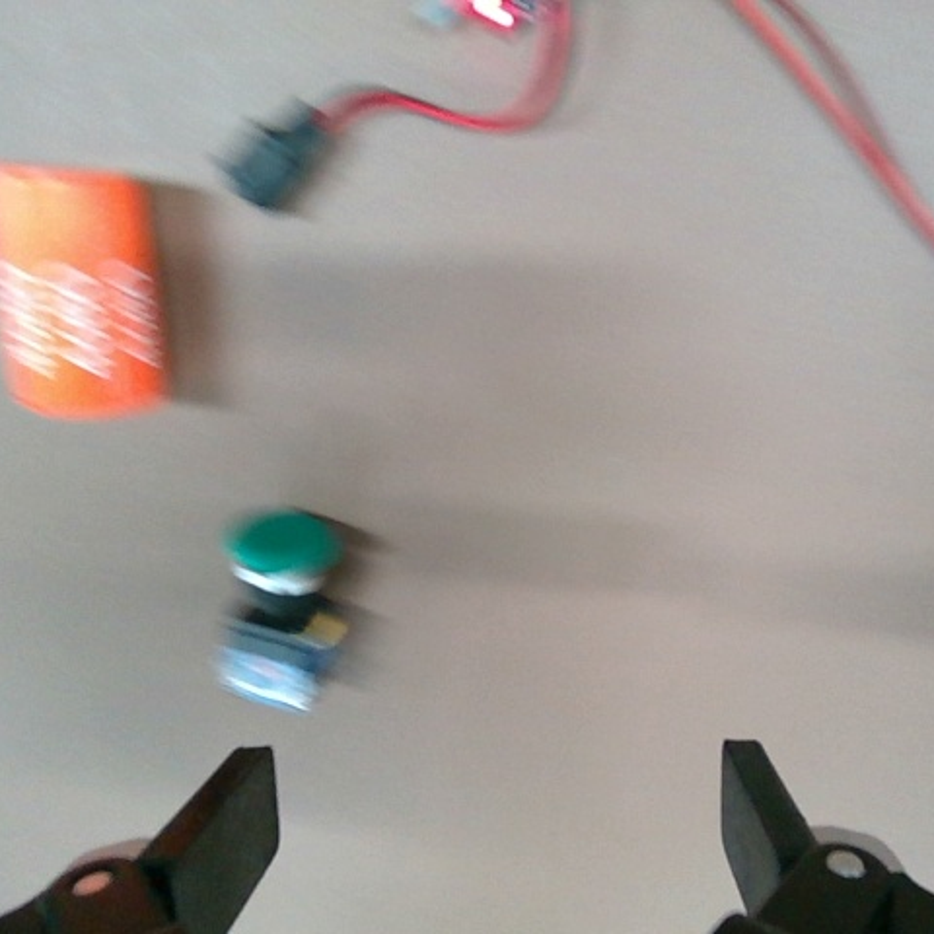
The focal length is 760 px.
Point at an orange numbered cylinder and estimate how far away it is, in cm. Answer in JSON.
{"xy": [67, 238], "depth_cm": 24.7}
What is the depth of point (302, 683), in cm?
30.3
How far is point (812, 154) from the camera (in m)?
0.23
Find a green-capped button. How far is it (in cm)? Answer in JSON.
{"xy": [269, 543], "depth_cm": 28.7}
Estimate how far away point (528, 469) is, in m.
0.28
